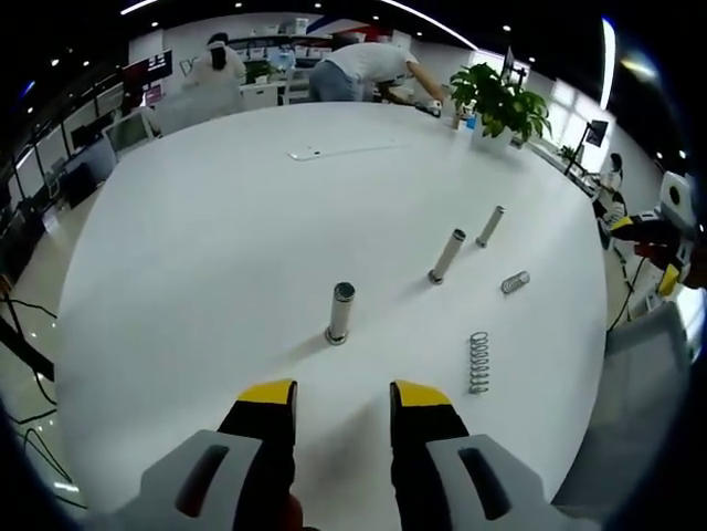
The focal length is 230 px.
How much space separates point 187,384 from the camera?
129 millimetres

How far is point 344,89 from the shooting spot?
3.121ft

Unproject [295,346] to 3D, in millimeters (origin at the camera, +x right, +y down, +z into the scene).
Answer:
(-38, 51, 162)

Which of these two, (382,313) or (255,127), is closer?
(382,313)

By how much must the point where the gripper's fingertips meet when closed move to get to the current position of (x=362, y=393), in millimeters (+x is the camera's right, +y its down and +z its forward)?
(7, 21, 30)

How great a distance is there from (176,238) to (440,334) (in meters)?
0.30

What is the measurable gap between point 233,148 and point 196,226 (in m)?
0.27

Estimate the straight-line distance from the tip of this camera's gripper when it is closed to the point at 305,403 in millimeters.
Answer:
46

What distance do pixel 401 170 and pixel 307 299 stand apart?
301mm

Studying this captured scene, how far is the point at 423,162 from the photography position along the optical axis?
420 mm

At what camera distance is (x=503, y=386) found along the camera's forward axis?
150mm

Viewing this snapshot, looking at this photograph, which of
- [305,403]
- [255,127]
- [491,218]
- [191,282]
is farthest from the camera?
[255,127]

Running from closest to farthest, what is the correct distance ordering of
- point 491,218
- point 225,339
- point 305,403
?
point 305,403 < point 225,339 < point 491,218

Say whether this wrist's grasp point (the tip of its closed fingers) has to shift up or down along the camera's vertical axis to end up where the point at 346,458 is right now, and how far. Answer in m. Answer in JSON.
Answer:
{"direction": "down", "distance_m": 0.056}

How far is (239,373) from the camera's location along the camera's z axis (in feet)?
0.47

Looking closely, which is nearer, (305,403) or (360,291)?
(305,403)

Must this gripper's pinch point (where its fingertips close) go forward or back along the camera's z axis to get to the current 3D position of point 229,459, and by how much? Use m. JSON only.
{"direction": "back", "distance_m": 0.070}

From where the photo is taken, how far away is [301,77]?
77.40 inches

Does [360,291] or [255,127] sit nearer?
[360,291]

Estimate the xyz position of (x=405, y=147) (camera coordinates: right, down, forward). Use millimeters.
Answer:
(133, -296, 468)

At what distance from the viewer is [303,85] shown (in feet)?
6.75

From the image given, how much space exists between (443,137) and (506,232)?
50.7cm

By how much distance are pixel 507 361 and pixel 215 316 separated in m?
0.26

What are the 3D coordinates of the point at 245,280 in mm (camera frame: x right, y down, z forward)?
(-91, 4, 194)

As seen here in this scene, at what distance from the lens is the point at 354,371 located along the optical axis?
0.15m

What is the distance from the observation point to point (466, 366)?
162 mm

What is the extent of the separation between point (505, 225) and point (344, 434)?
0.37 meters
